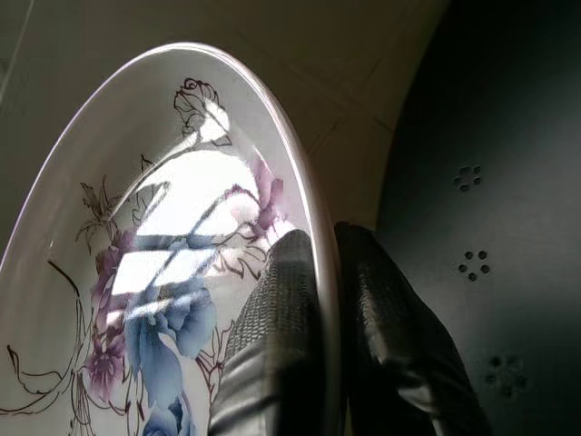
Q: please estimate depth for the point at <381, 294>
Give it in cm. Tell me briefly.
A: The distance between the lens and the point at <381, 294> is 6.4 cm.
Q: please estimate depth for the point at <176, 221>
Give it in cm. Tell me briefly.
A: The distance between the lens and the point at <176, 221> is 15.1 cm.
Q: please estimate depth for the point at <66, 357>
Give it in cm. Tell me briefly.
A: The distance between the lens and the point at <66, 357> is 18.2 cm.
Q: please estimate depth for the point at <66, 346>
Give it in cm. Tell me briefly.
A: The distance between the lens and the point at <66, 346> is 18.4 cm.
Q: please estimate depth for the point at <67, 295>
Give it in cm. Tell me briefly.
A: The distance between the lens and the point at <67, 295> is 19.4 cm.
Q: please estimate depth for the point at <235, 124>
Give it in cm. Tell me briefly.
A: The distance between the lens and the point at <235, 124> is 13.1 cm.
